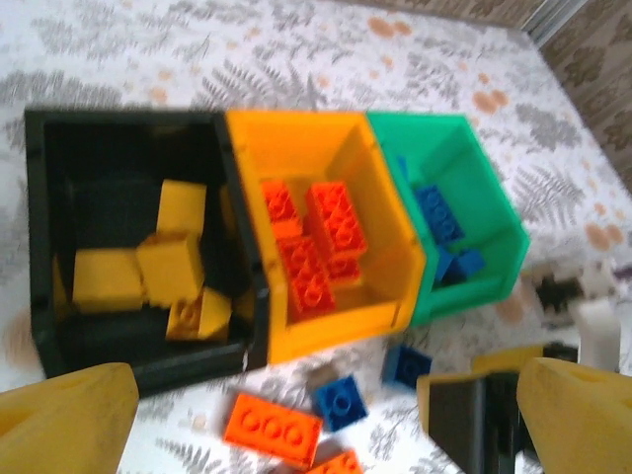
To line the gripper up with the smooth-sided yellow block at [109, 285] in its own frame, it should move 13.6 centimeters left and 6.2 centimeters down.
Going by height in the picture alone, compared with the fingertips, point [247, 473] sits lower.
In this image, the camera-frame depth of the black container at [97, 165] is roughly 27.8 centimeters.
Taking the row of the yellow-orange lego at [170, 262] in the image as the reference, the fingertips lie below it.
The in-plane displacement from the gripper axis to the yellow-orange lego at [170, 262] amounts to 9.8 centimeters left and 5.0 centimeters down.
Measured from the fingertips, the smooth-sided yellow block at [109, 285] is 20.1 centimeters away.
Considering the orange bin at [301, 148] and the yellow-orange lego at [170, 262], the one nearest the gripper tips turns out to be the yellow-orange lego.
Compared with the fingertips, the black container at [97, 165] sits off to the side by 16.4 centimeters left.
